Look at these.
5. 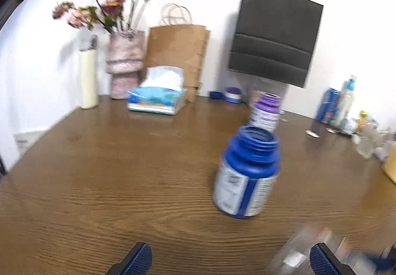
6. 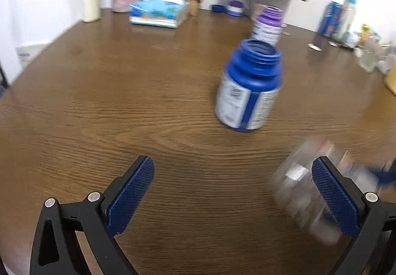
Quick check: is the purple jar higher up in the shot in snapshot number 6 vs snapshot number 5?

Yes.

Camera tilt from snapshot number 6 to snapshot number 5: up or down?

Up.

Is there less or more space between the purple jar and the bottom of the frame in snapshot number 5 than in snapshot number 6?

Less.

